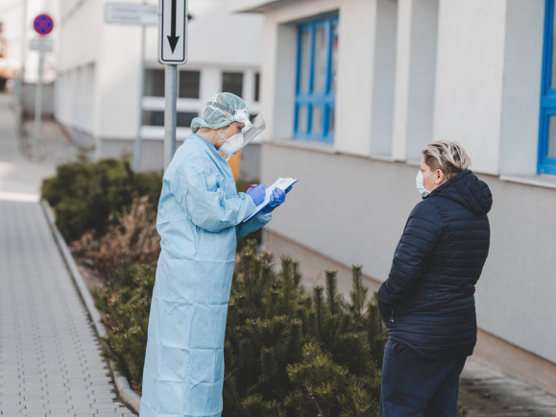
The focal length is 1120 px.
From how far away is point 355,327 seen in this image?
21.0ft

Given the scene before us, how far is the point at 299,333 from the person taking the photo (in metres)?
6.02

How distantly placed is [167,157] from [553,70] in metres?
3.35

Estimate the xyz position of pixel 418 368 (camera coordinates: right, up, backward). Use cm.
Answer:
(61, -70, -487)

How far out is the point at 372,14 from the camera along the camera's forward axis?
12.0 metres

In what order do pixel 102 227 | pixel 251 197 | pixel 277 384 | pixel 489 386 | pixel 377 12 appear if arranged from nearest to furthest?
1. pixel 251 197
2. pixel 277 384
3. pixel 489 386
4. pixel 377 12
5. pixel 102 227

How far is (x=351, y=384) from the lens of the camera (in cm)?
545

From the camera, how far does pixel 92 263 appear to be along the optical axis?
12858 mm

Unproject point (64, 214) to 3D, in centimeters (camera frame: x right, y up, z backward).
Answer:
(-278, -8, -1466)

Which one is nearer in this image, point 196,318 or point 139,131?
point 196,318

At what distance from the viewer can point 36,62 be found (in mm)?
68022

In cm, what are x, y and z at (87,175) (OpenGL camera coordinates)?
(-293, 51, -1730)

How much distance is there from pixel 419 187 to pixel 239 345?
1671 millimetres

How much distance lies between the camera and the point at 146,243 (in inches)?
471

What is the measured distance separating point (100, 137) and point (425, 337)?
21413 mm

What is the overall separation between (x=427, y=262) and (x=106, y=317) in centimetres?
467

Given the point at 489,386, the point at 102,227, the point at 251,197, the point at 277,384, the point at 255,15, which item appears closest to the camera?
the point at 251,197

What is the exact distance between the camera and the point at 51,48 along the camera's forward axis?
24.9 metres

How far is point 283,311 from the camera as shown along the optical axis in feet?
21.3

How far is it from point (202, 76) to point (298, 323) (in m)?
20.5

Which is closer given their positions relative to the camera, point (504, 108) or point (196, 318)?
point (196, 318)

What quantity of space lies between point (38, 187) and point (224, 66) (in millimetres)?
5935

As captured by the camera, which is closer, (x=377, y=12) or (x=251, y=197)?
(x=251, y=197)
